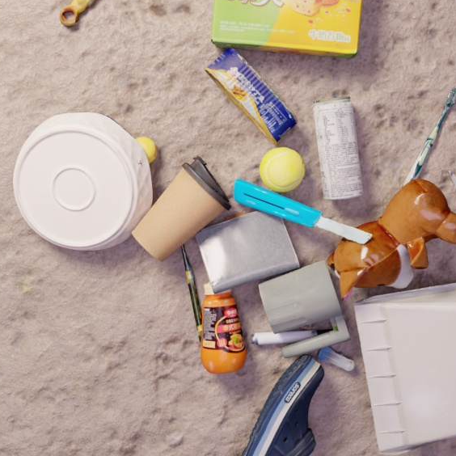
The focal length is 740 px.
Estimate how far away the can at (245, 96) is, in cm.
106.1
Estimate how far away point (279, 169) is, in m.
1.038
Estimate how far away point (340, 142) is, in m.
1.047
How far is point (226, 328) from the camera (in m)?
1.046
